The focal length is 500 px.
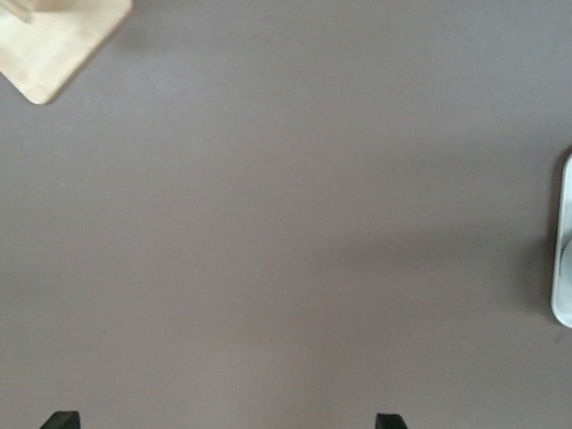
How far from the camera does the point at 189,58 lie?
1.804 feet

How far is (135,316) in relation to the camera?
608 mm

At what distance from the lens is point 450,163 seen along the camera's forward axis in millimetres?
572

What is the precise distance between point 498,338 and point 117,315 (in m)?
0.47

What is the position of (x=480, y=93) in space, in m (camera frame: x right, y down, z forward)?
(0.208, -0.130, 0.558)

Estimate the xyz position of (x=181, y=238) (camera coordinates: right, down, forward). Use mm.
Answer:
(-124, 29, 588)

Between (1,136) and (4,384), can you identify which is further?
(4,384)

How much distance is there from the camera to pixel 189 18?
1.778 feet

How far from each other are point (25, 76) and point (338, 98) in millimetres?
345

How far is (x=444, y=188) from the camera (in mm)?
577

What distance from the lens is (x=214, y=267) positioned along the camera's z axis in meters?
0.59

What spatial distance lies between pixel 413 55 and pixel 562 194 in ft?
0.75

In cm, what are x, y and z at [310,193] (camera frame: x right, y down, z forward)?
(2.7, -2.3, 57.8)

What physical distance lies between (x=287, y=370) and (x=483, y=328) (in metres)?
0.25

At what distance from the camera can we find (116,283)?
0.60 m

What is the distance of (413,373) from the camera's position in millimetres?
622

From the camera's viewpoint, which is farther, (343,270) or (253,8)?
(343,270)

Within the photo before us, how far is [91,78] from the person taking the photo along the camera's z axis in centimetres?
55.4

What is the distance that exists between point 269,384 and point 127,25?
0.46 metres

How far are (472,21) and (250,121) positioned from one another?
254mm
